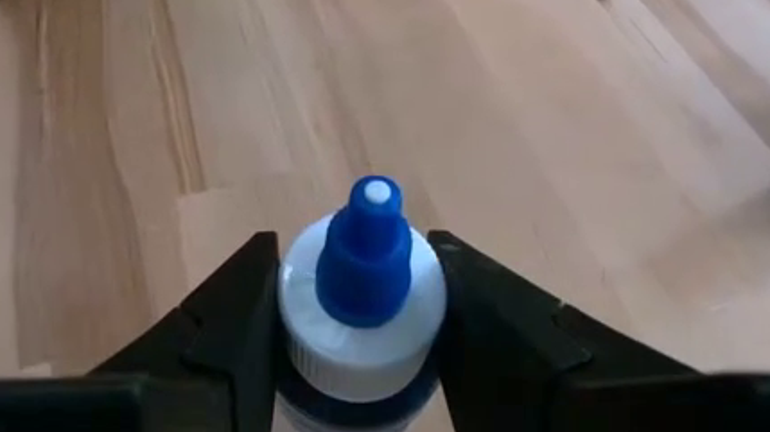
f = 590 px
Can I get the width of the blue cap? Answer: Around 1.2 centimeters.
What's the camera depth reading for the blue cap? Answer: Around 8.0 centimeters.
